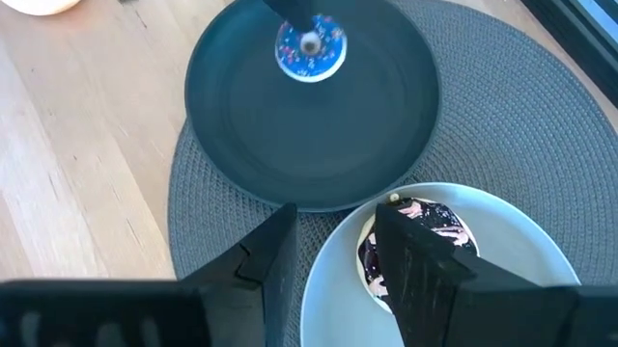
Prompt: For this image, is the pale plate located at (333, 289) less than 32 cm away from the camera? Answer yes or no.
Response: Yes.

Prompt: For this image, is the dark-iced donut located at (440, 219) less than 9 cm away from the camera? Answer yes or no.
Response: No.

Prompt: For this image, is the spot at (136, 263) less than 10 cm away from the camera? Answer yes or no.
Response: No.

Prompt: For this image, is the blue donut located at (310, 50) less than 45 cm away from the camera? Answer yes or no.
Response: Yes.

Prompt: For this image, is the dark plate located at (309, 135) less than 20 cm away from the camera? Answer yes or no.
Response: No.

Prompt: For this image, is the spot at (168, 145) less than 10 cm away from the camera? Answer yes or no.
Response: No.

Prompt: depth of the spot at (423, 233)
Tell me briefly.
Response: Looks like 8.2 cm.

